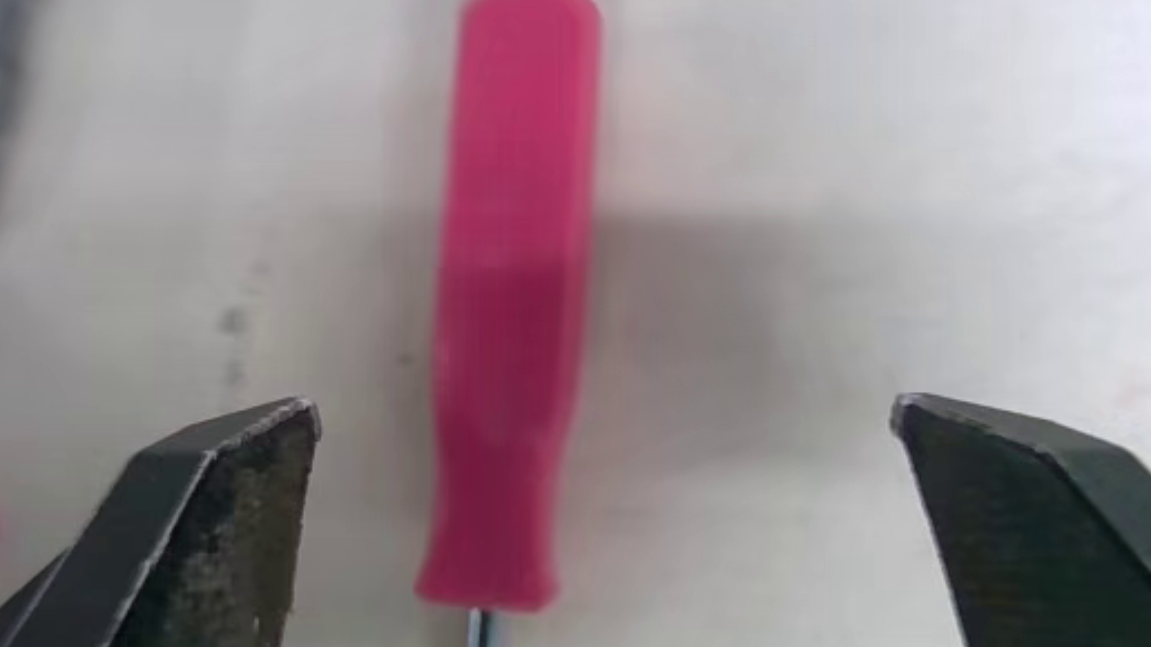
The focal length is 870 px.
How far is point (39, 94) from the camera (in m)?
0.149
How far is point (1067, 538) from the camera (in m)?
0.070
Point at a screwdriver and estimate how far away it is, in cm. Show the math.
Location: (509, 398)
Endpoints: (435, 434), (562, 444)
Span in the image = sqrt((562 - 435)**2 + (444 - 434)**2) = 127 px
True span ~ 1.9 cm
Depth = focal length * true span / span in the image = 870 * 1.9 / 127 = 13.0 cm
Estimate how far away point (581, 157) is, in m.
0.132
